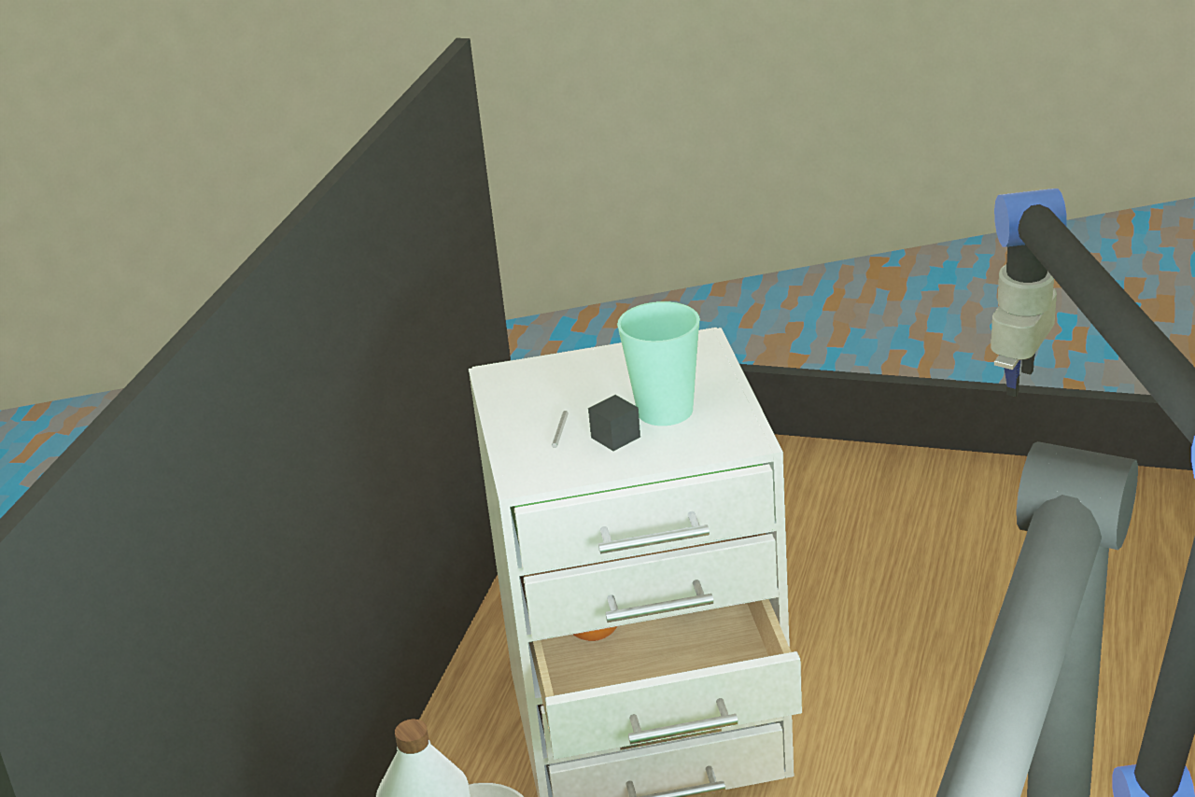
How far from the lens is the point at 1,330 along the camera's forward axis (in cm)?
452.6

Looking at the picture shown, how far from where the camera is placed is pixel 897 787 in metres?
1.967

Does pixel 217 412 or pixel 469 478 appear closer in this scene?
pixel 217 412

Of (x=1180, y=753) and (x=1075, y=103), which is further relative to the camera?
(x=1075, y=103)

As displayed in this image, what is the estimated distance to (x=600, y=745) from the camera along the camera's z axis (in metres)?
1.789

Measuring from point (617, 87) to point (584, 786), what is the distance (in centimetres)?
288.8

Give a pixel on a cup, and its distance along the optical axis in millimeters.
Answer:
(661, 359), 1772 millimeters

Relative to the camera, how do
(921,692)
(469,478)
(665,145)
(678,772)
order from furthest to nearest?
(665,145) > (469,478) > (921,692) > (678,772)

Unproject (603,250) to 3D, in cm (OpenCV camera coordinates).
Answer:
(1.6, -39.7, 477.8)

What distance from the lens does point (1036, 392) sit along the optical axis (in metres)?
2.434

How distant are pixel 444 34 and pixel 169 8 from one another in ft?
2.163

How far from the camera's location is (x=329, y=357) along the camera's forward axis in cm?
206.4

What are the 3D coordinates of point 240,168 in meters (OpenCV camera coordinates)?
(-0.890, -0.574, 4.444)

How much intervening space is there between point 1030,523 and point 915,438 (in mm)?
1191

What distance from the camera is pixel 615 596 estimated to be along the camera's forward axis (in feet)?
5.927

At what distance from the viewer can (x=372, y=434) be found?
2203 millimetres

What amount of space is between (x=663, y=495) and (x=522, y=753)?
468 millimetres

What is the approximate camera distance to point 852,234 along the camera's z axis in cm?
491.9
